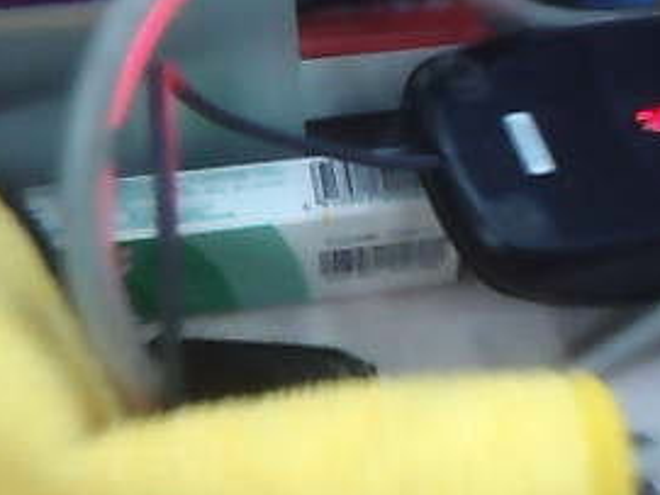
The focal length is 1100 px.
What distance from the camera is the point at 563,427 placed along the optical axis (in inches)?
5.60

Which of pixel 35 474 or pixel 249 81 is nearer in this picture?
pixel 35 474

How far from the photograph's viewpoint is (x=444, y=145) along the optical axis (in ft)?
0.697

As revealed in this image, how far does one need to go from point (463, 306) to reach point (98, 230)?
4.42 inches

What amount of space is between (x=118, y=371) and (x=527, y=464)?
0.057m

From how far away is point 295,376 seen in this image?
22.4 centimetres

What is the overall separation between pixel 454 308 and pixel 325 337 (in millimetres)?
29

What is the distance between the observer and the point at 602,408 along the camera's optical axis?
145 millimetres

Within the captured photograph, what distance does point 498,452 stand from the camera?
142 mm

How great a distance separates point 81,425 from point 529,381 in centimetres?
5.9

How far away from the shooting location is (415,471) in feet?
0.466

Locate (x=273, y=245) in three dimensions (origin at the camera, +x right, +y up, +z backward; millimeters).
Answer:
(-12, 1, -232)

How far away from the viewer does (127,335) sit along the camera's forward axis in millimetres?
155

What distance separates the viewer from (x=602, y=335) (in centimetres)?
23.4

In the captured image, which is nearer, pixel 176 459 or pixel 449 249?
pixel 176 459

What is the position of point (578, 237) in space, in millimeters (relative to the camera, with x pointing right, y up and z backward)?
(47, 2, -207)

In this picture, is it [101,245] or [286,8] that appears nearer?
[101,245]

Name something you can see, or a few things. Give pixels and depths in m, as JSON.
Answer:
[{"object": "black computer mouse", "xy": [641, 159], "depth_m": 0.218}]
